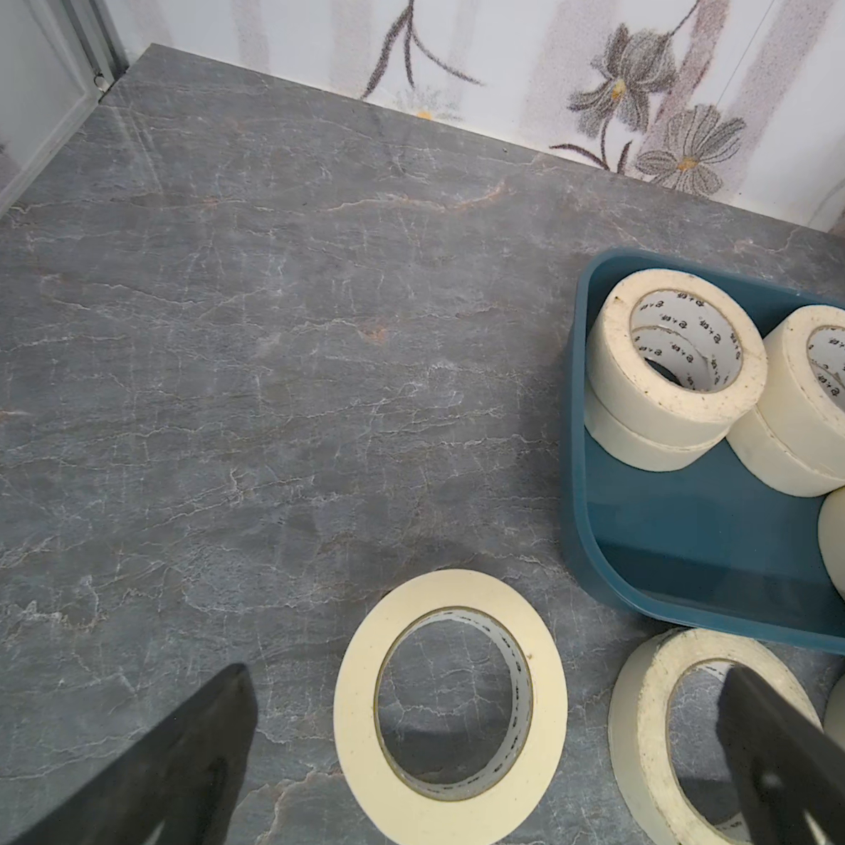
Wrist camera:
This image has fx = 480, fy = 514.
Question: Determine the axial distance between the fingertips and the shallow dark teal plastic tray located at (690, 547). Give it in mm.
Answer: About 198 mm along the axis.

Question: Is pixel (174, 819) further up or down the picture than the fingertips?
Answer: Pixel (174, 819) is further down in the picture.

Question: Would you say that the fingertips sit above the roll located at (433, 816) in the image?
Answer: Yes.

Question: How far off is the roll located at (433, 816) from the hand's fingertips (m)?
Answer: About 0.165 m from the roll located at (433, 816).

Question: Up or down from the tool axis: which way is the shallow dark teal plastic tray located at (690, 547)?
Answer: It's down.

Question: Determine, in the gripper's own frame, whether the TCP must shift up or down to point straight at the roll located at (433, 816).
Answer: The gripper should go down.

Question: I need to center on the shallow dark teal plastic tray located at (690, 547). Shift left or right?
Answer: My answer: right.

